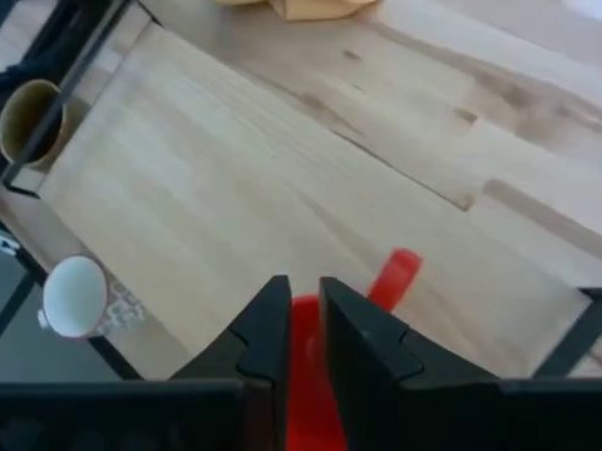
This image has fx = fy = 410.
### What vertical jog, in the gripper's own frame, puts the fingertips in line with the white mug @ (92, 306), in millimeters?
159 millimeters down

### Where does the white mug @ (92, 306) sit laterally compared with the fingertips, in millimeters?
190 millimeters to the left

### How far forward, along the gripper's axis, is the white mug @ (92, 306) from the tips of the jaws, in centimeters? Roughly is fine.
25 centimeters

